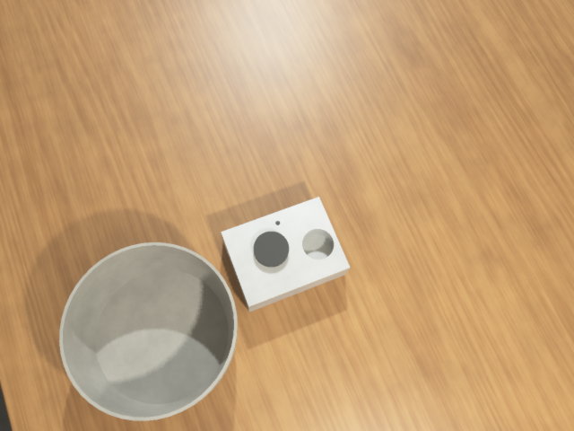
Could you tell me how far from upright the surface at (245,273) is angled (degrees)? around 90°
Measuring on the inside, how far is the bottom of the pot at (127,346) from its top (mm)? around 80 millimeters
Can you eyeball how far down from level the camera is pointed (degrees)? around 71°
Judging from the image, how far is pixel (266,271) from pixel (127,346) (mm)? around 192 millimeters
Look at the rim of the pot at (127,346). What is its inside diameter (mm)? around 182 millimeters
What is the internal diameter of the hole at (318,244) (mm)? around 40 millimeters
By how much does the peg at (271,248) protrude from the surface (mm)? around 8 millimeters
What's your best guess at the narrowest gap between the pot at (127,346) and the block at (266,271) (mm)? around 16 millimeters
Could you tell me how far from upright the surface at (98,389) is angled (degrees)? around 8°
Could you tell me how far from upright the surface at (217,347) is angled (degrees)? around 90°
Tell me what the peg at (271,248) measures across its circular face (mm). around 43 millimeters
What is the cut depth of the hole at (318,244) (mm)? around 23 millimeters
